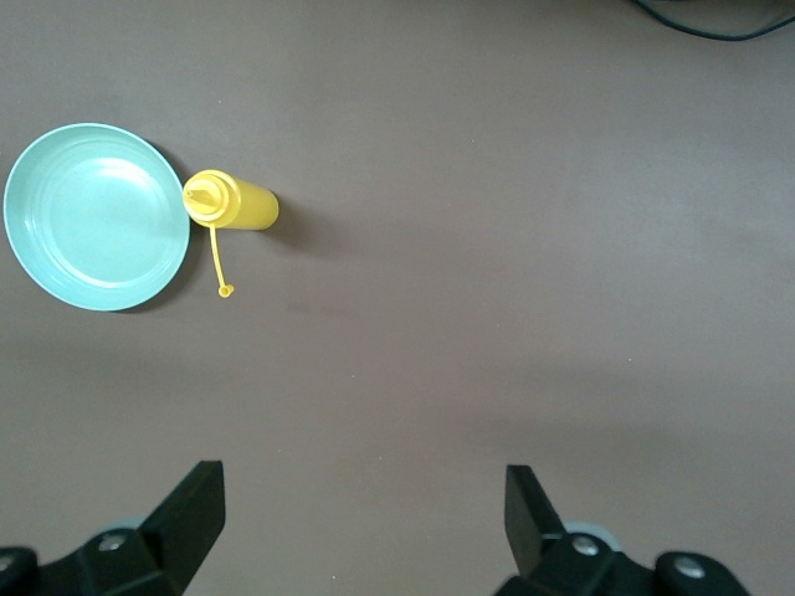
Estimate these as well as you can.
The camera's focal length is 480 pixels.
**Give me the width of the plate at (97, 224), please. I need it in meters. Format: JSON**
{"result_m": 0.199}

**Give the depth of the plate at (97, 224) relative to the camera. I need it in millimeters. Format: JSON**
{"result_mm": 530}

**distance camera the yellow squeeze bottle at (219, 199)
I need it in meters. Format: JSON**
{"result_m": 0.384}

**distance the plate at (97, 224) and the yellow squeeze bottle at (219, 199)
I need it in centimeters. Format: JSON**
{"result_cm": 24.2}

